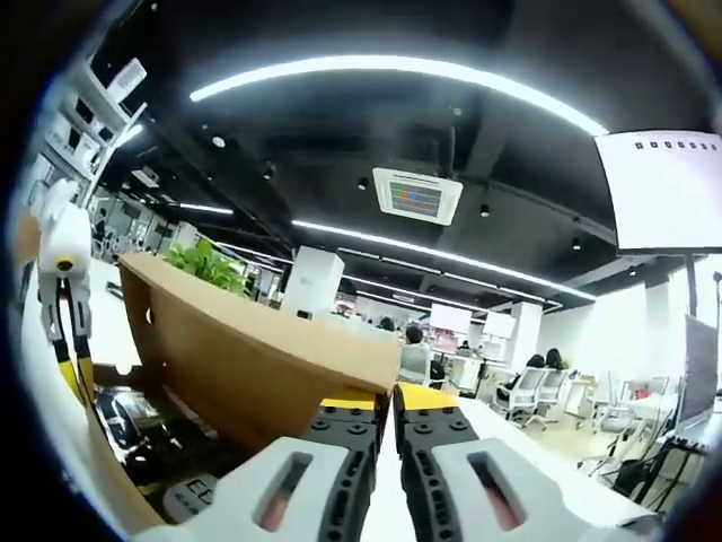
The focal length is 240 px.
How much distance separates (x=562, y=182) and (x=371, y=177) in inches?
91.33

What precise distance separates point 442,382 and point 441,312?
50.26 inches

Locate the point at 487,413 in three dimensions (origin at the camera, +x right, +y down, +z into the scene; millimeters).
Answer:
(430, 552, 754)

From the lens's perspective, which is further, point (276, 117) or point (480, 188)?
point (480, 188)

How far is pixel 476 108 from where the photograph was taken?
1.553 m

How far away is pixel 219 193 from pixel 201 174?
0.603 m

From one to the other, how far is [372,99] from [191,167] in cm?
358.6

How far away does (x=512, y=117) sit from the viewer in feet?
4.931

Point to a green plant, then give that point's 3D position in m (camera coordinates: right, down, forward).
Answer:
[209,265], at (-0.563, -0.029, 0.637)

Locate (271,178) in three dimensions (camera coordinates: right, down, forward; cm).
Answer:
(-165.4, -146.4, 314.7)

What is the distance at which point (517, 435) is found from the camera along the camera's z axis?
50.8 centimetres

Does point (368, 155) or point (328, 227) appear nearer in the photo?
point (368, 155)

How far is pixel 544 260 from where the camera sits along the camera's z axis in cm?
347.0

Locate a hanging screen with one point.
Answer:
[666, 186]

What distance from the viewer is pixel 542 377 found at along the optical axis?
7.279ft

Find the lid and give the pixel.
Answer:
(249,350)

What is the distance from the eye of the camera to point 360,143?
7.511 feet

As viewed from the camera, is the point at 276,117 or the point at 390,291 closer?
the point at 276,117

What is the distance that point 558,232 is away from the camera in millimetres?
2668

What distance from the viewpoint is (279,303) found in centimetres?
480.8
